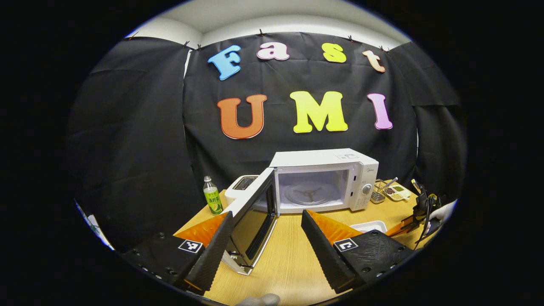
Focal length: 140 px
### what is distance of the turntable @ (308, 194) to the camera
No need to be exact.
56 centimeters

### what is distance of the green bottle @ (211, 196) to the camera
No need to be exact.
47 centimeters

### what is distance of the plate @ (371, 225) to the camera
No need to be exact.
31 centimeters

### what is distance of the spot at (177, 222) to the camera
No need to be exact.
63 centimeters

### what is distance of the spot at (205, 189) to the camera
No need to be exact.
46 centimeters

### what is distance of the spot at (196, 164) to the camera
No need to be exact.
78 centimeters

